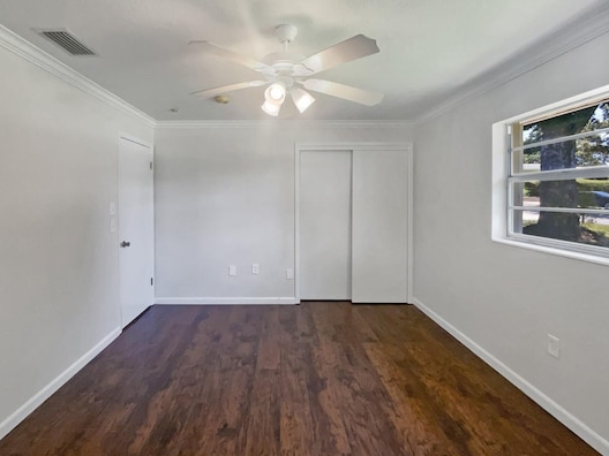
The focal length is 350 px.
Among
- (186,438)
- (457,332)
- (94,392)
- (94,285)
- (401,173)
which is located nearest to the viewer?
(186,438)

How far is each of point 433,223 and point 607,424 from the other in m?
2.29

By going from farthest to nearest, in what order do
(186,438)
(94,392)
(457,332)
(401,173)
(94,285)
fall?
(401,173) → (457,332) → (94,285) → (94,392) → (186,438)

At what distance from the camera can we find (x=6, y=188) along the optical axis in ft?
6.03

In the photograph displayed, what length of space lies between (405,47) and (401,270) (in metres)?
2.81

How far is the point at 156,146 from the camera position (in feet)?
13.5

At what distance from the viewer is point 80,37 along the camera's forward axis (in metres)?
1.92

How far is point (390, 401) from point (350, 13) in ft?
7.48

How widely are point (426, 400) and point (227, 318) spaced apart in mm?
2203

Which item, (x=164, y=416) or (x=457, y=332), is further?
(x=457, y=332)

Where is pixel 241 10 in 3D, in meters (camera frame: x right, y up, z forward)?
(-0.31, 1.06, 1.69)

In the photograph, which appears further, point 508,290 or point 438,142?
point 438,142

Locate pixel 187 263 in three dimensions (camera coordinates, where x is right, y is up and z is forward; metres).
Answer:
(-1.45, -0.43, 4.21)

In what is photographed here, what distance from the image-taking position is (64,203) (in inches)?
93.5

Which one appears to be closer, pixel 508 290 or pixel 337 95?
pixel 337 95

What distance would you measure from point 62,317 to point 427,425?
250cm

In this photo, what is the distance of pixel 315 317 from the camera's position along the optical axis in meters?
3.89

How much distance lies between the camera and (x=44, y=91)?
2.16 m

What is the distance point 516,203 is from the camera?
284 centimetres

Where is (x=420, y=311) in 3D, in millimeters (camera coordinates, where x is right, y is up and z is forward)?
(1331, -969, 4165)

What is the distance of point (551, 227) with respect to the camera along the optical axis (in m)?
2.49

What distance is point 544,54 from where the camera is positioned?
88.3 inches

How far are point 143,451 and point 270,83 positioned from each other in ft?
7.04
